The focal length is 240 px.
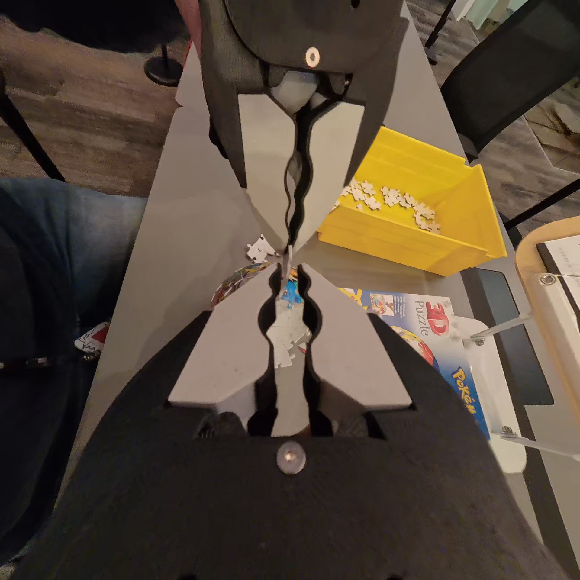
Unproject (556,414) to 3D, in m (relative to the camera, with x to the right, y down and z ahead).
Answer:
(0.447, 0.209, 0.408)

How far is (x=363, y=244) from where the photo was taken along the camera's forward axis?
0.41 metres

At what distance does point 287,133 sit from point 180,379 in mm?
119

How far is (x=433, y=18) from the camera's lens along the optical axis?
3120 mm

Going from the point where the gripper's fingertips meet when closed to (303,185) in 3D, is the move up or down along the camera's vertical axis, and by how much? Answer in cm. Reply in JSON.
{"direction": "up", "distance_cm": 4.8}

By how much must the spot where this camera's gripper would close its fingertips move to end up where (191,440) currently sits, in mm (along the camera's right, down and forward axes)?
(-23, 49, -97)

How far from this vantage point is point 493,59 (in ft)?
3.05

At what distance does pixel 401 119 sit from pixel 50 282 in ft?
2.75

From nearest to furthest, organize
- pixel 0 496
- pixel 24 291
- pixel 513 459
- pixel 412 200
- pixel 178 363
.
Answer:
pixel 178 363
pixel 0 496
pixel 24 291
pixel 513 459
pixel 412 200

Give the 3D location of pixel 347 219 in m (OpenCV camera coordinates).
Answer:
(0.085, -0.103, 0.357)

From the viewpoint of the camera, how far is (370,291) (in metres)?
0.35

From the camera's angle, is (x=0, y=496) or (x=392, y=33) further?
(x=0, y=496)

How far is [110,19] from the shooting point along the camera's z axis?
178 mm

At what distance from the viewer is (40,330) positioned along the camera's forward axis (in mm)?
248

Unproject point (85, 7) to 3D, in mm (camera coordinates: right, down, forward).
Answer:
(-145, -201, 173)

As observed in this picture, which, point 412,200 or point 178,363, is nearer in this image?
point 178,363

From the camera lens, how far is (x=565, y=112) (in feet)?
9.79

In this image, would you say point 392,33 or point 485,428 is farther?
point 485,428

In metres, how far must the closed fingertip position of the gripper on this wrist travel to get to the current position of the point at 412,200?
0.49

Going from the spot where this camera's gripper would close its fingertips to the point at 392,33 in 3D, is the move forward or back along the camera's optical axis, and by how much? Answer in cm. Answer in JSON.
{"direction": "back", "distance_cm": 4.5}

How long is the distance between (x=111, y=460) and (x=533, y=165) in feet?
11.25

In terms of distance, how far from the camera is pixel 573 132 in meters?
2.75

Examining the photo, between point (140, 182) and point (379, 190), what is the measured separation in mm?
1145

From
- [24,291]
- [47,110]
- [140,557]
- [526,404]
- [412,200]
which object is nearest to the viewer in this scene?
[140,557]

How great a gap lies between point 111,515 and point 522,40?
150.0 centimetres

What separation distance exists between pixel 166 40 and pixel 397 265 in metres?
0.42

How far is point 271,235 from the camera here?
0.516ft
